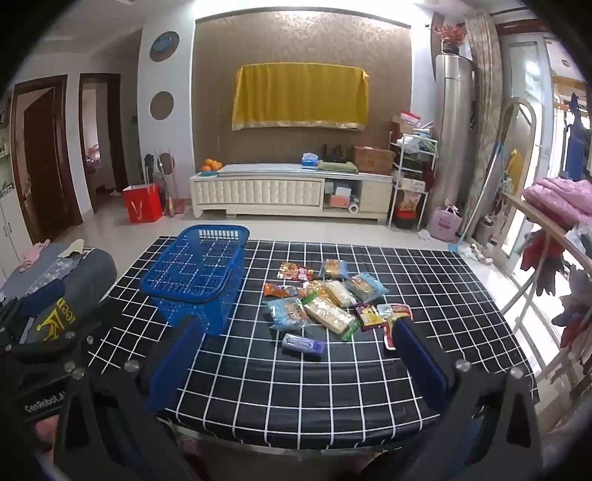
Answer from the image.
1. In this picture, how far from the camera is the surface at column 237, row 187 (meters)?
1.747 m.
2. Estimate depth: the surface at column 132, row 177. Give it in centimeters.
273.9 cm or so.
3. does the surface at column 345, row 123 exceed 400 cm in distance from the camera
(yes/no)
no
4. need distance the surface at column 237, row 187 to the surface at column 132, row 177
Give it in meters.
2.413 m or so.
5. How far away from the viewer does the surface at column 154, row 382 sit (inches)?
Roughly 2.4 in from the viewpoint.
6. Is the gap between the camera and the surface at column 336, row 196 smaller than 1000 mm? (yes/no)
no
